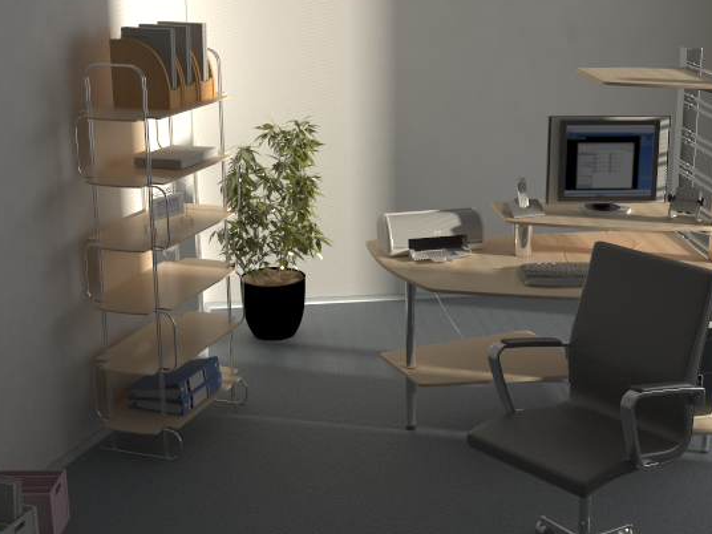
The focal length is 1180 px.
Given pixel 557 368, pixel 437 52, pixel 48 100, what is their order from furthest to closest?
pixel 437 52 → pixel 557 368 → pixel 48 100

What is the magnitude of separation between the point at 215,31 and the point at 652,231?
249cm

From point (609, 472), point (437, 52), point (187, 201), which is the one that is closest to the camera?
point (609, 472)

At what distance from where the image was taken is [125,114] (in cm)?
447

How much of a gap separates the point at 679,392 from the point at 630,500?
3.22ft

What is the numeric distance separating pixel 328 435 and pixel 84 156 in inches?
59.3

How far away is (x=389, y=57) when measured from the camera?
6.27 meters

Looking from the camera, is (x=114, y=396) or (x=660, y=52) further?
(x=660, y=52)

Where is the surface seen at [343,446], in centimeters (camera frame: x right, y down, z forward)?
(-5, 74, 488)

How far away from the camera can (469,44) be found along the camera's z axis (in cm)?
629

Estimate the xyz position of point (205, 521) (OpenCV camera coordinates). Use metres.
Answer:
(-0.54, 0.91, 4.34)

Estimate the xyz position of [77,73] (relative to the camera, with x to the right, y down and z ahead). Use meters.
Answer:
(-1.06, -0.74, 4.63)

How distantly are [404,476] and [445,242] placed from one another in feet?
3.32

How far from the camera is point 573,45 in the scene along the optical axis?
6347mm

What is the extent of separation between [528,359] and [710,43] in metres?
2.50

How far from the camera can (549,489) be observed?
4.48 m

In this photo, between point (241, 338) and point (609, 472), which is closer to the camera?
point (609, 472)

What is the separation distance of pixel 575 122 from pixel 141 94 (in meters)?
1.74

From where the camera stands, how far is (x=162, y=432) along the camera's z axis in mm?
5062

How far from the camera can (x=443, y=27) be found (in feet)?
20.5

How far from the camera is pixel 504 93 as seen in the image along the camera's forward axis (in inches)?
252

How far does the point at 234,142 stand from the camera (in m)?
6.33

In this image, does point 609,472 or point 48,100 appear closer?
point 609,472
